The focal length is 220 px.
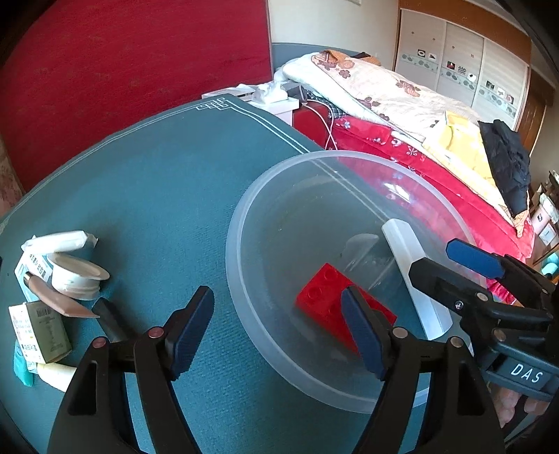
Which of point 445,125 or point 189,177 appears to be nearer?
point 189,177

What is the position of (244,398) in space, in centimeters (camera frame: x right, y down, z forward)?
(-2.0, 10.4, 10.6)

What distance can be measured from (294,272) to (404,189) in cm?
14.2

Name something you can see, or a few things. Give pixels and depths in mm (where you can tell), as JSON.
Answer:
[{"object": "blue table", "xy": [157, 195], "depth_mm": 220}, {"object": "white tube", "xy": [59, 239]}, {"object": "white round tub", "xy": [75, 275]}, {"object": "red toy brick", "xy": [324, 300], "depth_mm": 124}]

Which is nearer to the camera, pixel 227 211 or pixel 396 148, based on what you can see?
pixel 227 211

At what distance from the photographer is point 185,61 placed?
0.804 meters

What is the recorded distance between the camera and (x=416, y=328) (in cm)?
12.6

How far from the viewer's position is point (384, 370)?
58 mm

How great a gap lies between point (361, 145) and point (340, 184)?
1.099m

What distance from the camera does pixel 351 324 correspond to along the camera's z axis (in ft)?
0.312

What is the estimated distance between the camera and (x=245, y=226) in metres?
0.148

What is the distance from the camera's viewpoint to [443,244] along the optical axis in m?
0.164

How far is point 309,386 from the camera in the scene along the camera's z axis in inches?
3.30

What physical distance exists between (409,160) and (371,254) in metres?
1.074

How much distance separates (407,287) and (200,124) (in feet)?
1.288

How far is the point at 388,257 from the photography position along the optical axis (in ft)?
0.549

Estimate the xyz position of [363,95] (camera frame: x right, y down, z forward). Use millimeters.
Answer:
(538, -847, 1034)

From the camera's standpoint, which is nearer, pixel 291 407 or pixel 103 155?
pixel 291 407
